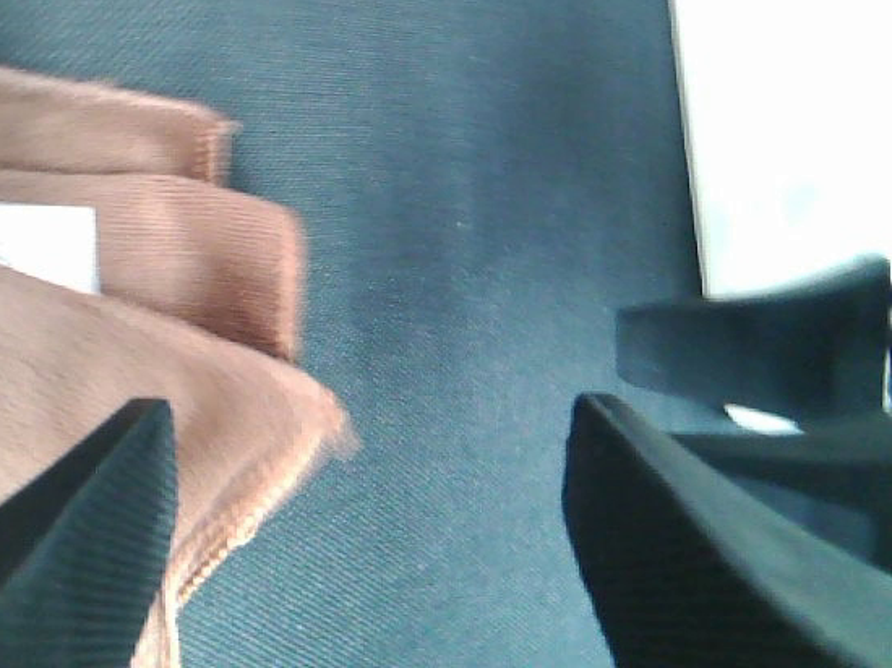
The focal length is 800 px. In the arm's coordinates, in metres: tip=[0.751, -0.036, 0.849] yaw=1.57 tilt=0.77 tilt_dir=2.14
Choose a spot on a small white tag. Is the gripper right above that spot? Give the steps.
Small white tag: at (46, 242)
Spot straight below the gripper: (91, 372)
Gap right in the image ≈ -0.010 m
Gap up in the image ≈ 0.032 m
Image right, in the arm's axes = (cos(yaw), sin(yaw)) = (cos(1.57), sin(1.57)) = (0.001, 1.000)
Image up, in the arm's axes = (-sin(yaw), cos(yaw)) = (-1.000, 0.001)
Move = gap right × image right + gap up × image up = -0.010 × (0.001, 1.000) + 0.032 × (-1.000, 0.001) = (-0.032, -0.010) m
Target = tip + move = (0.751, -0.036) + (-0.032, -0.010) = (0.719, -0.046) m
Distance to move = √((-0.032)² + (-0.010)²) = 0.034 m
Lined up (within 0.02 m)? 0.034 ≥ 0.02, so no
